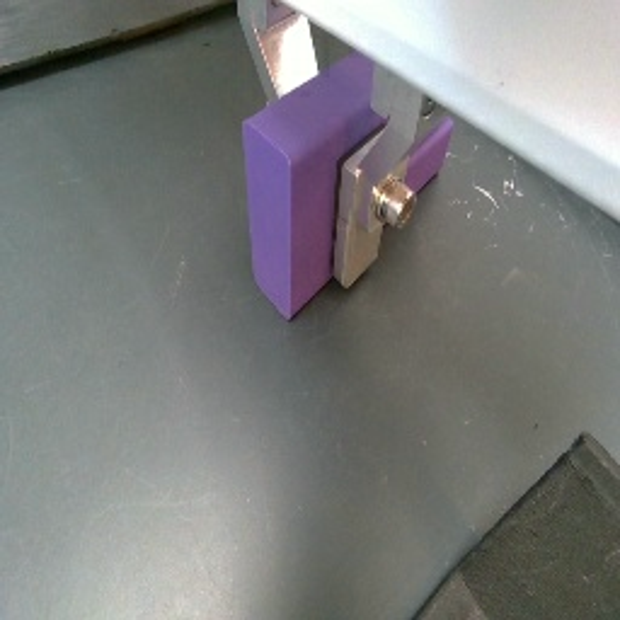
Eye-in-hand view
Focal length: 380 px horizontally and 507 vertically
viewer distance to the spot at x=170, y=461 - 113 millimeters
viewer distance to the spot at x=570, y=507 - 83 millimeters
viewer distance to the spot at x=488, y=488 - 114 millimeters
viewer distance to the spot at x=504, y=313 - 145 millimeters
viewer distance to the spot at x=18, y=425 - 115 millimeters
viewer distance to the spot at x=362, y=156 - 118 millimeters
straight-line distance the spot at x=488, y=488 to the spot at x=18, y=425 - 145 millimeters
lens-to-spot at x=529, y=136 distance - 63 millimeters
